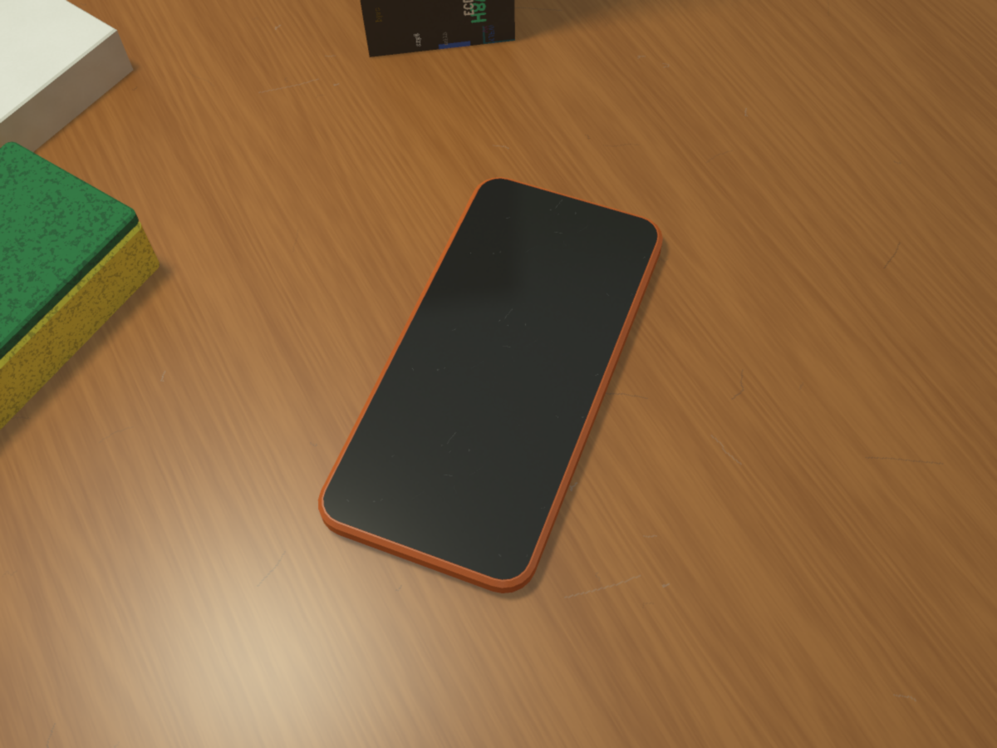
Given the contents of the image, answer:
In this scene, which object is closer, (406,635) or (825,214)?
(406,635)

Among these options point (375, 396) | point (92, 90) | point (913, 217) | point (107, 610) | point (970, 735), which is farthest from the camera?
point (92, 90)

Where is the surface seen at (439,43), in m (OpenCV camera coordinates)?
(-0.024, -0.137, 0.471)

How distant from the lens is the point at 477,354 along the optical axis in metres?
0.39

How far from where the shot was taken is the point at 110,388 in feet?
1.29

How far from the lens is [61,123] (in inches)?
17.91

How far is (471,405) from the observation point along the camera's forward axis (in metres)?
0.38

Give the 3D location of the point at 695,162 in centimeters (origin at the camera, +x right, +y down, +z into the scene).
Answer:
(7.7, -8.2, 44.0)

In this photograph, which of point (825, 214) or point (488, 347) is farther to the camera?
point (825, 214)

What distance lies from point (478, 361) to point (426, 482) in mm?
48

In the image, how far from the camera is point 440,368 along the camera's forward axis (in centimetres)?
38.6

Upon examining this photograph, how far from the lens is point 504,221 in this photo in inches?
16.43

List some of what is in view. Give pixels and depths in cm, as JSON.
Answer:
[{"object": "phone", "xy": [493, 386], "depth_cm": 38.2}]

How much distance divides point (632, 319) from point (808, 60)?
6.03 inches

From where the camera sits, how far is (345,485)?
14.35 inches

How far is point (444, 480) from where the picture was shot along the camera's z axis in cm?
36.5

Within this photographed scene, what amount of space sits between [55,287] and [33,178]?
0.05 meters

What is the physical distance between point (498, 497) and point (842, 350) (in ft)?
0.44
